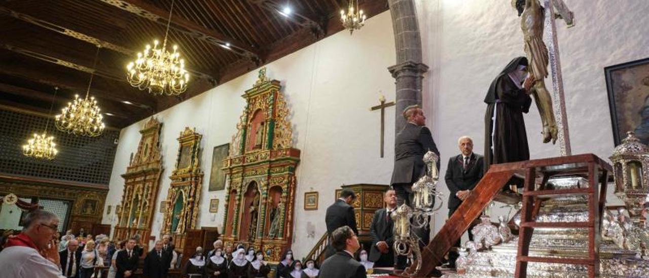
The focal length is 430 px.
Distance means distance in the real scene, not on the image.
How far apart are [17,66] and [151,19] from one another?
29.8 feet

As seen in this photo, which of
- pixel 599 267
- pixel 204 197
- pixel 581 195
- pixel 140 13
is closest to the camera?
pixel 599 267

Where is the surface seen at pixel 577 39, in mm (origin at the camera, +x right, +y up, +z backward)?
(3757, 1481, -6402)

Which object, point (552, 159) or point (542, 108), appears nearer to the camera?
point (552, 159)

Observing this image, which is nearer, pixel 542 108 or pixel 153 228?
pixel 542 108

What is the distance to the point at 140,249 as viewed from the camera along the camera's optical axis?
10.1 m

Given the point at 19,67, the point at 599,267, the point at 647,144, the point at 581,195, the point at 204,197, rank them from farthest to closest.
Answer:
1. the point at 19,67
2. the point at 204,197
3. the point at 647,144
4. the point at 581,195
5. the point at 599,267

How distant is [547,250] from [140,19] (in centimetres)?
1538

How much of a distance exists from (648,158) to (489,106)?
1.14 metres

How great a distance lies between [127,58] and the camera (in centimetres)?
1742

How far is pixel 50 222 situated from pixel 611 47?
6.91 metres

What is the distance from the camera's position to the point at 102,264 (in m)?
9.98

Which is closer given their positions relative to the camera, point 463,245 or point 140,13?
point 463,245

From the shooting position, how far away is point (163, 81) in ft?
29.8

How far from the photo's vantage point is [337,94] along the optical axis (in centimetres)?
1038

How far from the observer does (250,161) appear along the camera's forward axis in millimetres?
12109

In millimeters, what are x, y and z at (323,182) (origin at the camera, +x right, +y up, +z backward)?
(-18, -1039, -10203)

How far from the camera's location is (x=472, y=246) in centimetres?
288

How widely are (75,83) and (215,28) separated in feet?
28.7

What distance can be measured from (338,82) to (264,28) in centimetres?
369

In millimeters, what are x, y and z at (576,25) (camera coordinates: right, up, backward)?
(3784, 1707, -6461)

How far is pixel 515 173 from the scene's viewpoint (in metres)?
2.77

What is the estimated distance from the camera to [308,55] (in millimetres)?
11703
